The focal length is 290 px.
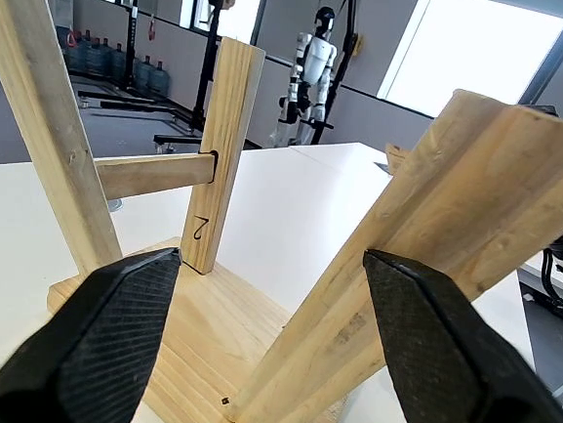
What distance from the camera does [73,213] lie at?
0.479 ft

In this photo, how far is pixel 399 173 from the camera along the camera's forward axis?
9.6cm

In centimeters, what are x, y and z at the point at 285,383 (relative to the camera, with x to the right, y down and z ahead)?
(0.2, 8.7, 14.5)

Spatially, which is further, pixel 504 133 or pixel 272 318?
pixel 272 318

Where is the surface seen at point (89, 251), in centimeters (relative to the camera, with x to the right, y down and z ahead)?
(-10.4, 2.2, 16.0)

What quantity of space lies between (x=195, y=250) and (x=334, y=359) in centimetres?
18.9

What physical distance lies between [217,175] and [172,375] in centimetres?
15.7

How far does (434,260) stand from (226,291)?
0.754ft

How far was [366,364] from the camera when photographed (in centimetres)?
11.6

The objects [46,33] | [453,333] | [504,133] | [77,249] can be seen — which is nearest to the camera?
[453,333]

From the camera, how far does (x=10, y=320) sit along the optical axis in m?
0.224

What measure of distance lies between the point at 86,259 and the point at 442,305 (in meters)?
0.178

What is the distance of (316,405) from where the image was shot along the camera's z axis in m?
0.139

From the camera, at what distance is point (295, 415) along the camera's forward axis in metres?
0.150

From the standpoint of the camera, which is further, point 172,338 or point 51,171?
point 172,338

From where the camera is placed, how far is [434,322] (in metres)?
0.060

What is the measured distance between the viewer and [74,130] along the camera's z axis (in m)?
0.128

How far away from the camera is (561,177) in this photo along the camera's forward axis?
0.079 m

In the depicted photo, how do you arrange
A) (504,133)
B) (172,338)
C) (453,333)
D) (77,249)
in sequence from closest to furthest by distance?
(453,333), (504,133), (77,249), (172,338)

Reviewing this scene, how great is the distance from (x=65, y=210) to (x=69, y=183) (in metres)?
0.021

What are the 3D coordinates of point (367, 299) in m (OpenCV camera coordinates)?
(0.031, 0.032, 0.107)

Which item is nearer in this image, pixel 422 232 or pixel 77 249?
pixel 422 232

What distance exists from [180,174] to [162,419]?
0.166 meters
